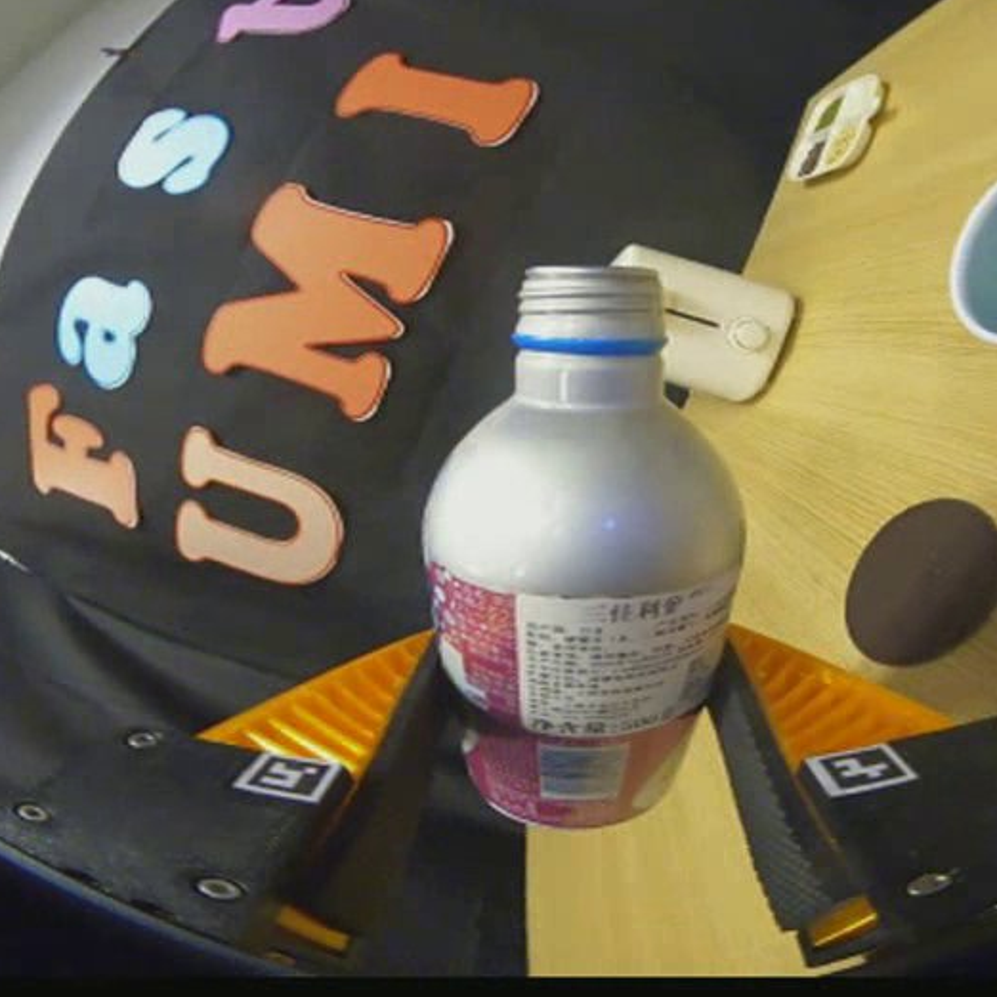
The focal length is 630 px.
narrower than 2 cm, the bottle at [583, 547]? No
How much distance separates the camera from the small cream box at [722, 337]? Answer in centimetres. Roughly 49.4 cm
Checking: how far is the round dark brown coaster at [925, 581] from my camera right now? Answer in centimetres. Roughly 26.5 cm
